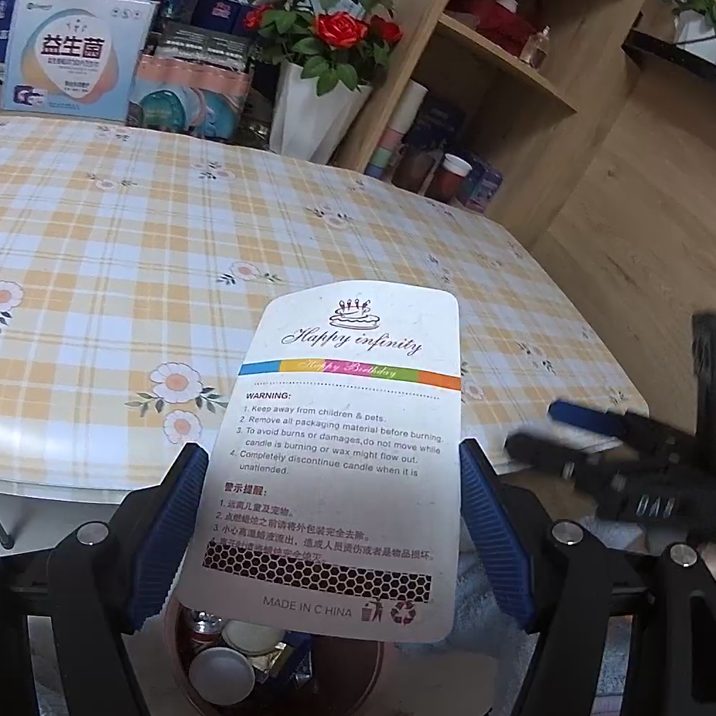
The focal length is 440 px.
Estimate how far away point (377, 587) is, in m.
0.086
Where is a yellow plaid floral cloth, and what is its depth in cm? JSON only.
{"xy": [61, 259], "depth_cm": 34.6}
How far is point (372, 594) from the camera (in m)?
0.085
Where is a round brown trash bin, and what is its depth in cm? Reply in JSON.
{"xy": [345, 705], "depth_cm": 36.9}
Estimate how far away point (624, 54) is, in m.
0.662
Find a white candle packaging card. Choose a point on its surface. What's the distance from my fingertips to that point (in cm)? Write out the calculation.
Where the fingertips would meet: at (327, 446), depth ≈ 13.1 cm
White candle packaging card: at (331, 464), depth ≈ 10.2 cm
Ahead = object depth − fingertip depth = 10.2 − 13.1 = -2.9 cm
Right of the fingertips ≈ 0.1 cm
Down from the fingertips ≈ -0.3 cm
Distance = √(ahead² + right² + down²) = √((-2.9)² + 0.1² + (-0.3)²) = 2.9 cm
